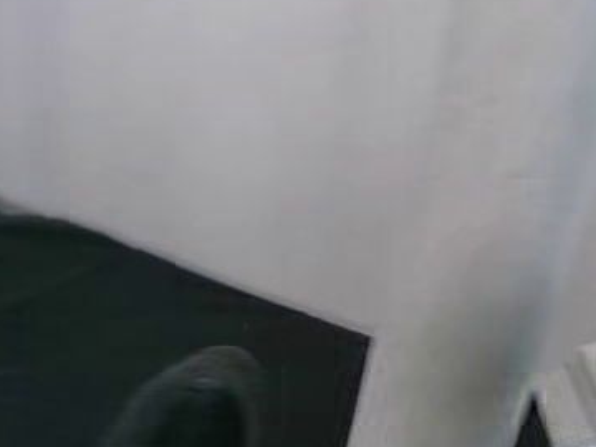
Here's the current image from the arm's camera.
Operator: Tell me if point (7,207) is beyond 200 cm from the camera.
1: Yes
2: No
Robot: 2
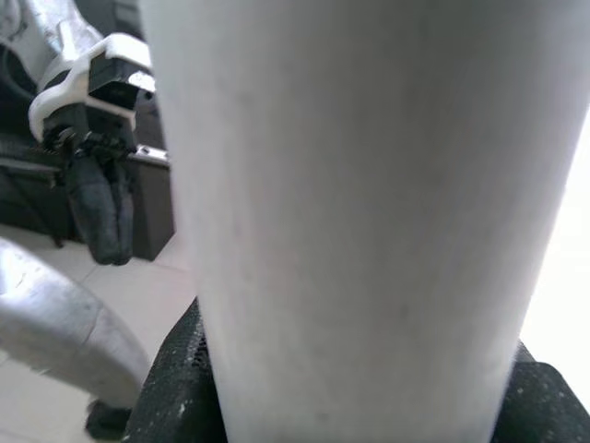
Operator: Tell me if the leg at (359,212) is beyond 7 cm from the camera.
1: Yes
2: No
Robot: 2
